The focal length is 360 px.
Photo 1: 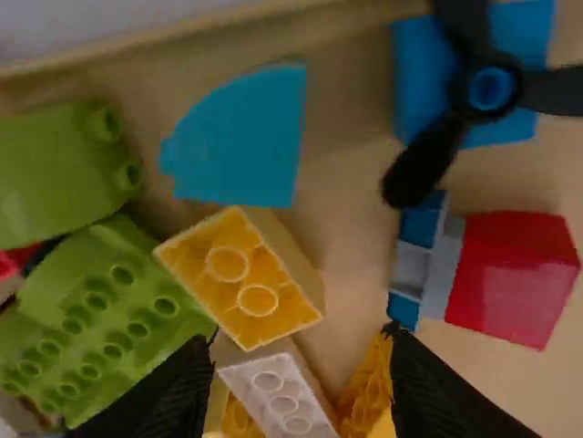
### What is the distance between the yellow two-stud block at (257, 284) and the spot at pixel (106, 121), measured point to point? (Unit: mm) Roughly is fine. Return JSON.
{"value_mm": 66}

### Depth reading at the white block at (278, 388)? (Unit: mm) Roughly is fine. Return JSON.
{"value_mm": 150}

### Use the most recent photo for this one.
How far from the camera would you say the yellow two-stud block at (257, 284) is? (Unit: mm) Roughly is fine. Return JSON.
{"value_mm": 112}

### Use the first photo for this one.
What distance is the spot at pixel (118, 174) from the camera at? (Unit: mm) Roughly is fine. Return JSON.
{"value_mm": 106}

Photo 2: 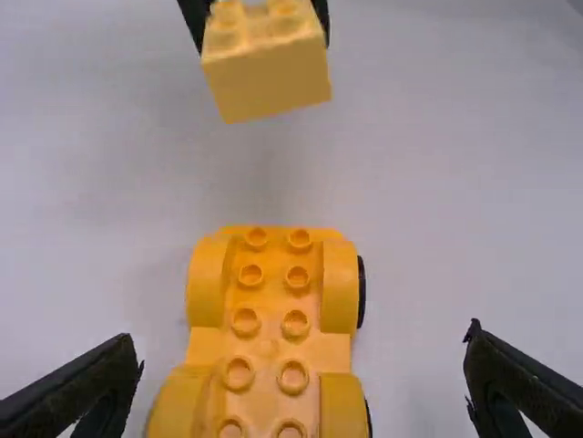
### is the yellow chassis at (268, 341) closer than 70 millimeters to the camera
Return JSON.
{"value": false}

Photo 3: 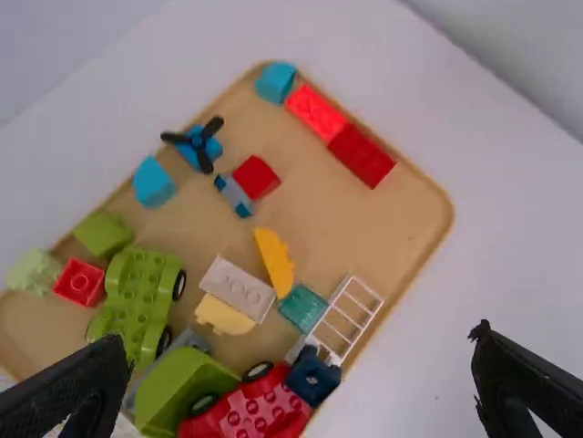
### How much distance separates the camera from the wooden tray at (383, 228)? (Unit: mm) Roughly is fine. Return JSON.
{"value_mm": 359}

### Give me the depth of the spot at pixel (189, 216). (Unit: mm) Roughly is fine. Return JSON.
{"value_mm": 340}

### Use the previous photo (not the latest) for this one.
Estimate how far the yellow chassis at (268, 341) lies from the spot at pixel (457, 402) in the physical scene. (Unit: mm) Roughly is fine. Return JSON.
{"value_mm": 71}

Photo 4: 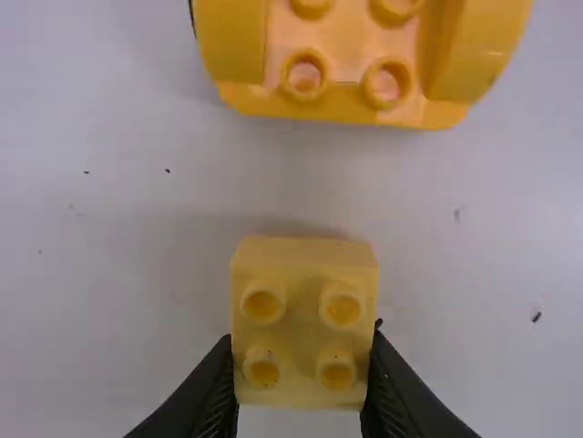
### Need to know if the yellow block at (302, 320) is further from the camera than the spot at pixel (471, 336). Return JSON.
{"value": false}

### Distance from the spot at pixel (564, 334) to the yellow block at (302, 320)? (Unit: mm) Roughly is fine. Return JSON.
{"value_mm": 87}

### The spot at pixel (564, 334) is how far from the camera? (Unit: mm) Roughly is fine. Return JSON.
{"value_mm": 109}

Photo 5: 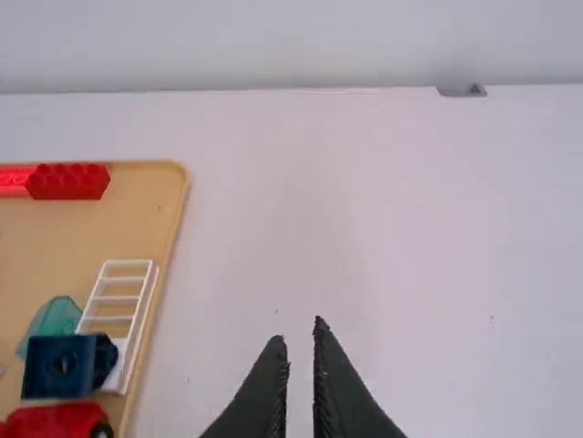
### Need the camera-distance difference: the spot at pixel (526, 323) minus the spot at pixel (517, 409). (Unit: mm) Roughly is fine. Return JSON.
{"value_mm": 39}

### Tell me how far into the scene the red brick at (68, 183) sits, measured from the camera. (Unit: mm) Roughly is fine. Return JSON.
{"value_mm": 333}

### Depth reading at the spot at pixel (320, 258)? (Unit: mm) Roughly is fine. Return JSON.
{"value_mm": 300}

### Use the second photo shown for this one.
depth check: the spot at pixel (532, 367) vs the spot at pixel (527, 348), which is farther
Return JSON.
{"value": "spot at pixel (527, 348)"}

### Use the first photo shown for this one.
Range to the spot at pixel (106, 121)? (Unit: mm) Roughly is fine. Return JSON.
{"value_mm": 103}

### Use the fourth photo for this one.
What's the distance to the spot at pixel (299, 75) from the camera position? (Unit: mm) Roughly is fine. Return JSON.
{"value_mm": 71}

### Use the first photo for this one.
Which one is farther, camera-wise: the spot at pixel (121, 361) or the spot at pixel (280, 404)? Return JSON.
{"value": "spot at pixel (280, 404)"}

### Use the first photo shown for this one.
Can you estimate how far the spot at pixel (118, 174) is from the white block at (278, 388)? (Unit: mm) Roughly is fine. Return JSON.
{"value_mm": 106}

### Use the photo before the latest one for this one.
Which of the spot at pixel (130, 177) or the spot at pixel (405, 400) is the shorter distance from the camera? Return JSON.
{"value": "spot at pixel (405, 400)"}

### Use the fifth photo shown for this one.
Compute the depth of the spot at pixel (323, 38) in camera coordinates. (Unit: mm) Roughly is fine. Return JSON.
{"value_mm": 480}

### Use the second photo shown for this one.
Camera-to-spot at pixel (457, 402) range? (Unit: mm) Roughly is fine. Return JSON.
{"value_mm": 123}

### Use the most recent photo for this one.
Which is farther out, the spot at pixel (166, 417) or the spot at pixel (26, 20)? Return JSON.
{"value": "spot at pixel (26, 20)"}

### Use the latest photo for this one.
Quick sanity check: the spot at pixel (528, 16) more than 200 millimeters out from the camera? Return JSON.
{"value": true}

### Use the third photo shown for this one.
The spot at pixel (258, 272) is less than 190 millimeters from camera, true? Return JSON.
{"value": false}

